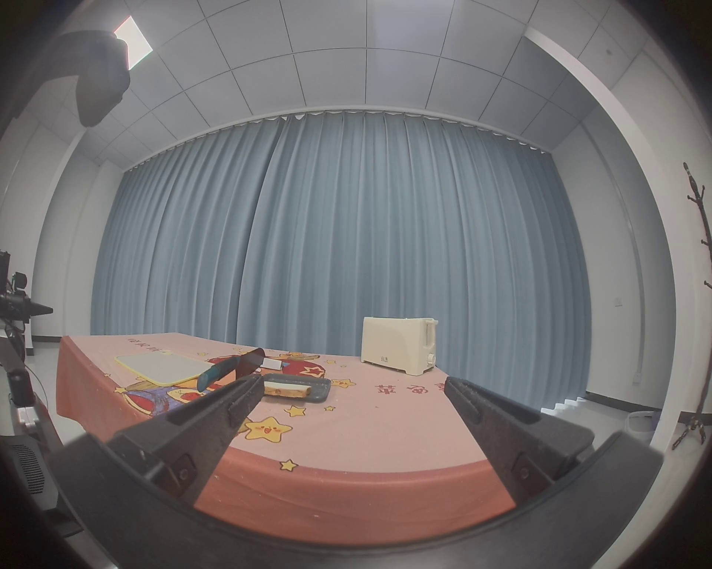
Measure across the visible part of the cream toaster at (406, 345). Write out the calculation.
Actual span: about 23.5 cm
Opposite edges: (361, 343), (435, 347)
Span in pixels = sqrt((435 - 361)^2 + (347 - 343)^2) = 74 px
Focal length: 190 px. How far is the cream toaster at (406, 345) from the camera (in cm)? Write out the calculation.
Depth = focal length * actual span / span in pixels = 190 * 23.5 / 74 = 60.3 cm
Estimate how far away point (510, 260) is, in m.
1.26
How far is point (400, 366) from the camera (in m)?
0.52
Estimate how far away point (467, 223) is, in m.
1.29
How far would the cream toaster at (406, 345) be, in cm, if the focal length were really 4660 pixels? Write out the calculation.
Depth = focal length * actual span / span in pixels = 4660 * 23.5 / 74 = 1479.9 cm
